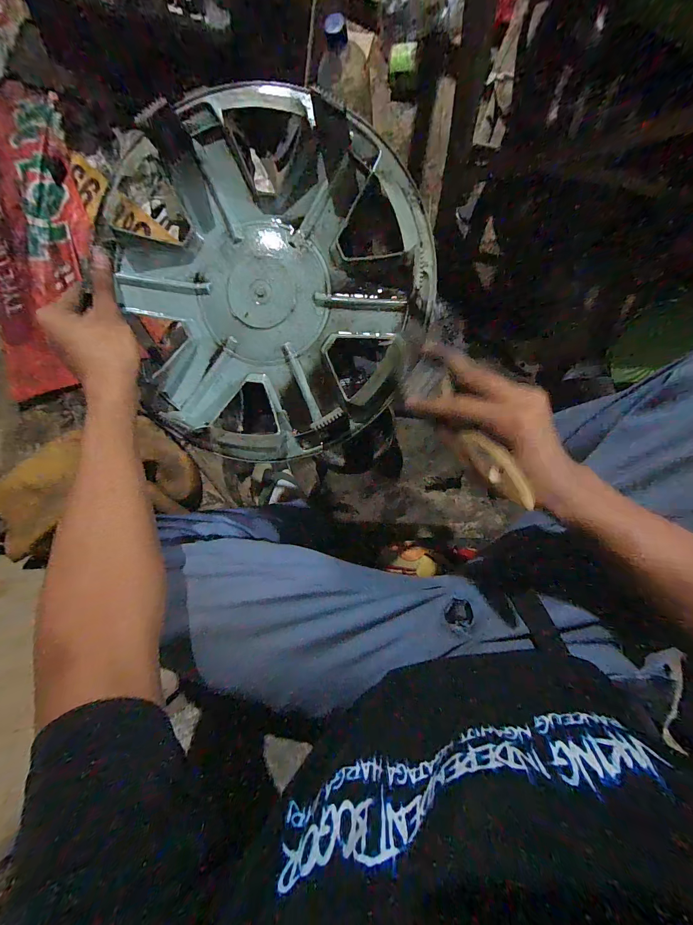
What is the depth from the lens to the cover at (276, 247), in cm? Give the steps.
Opposite edges: (269, 81), (269, 461)
Real size parallel to the image plane: about 39.5 cm
Size in pixels = 461 - 81 = 380 px
Focal length: about 330 px
Distance = focal length * real size / size in pixels = 330 * 39.5 / 380 = 34.3 cm
